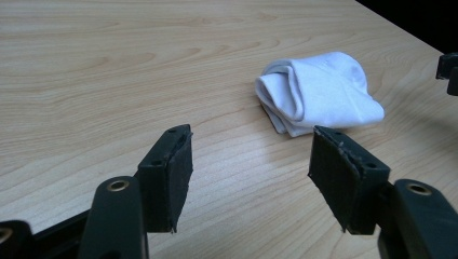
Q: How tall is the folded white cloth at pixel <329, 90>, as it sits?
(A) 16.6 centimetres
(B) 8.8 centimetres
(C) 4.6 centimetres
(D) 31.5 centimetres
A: C
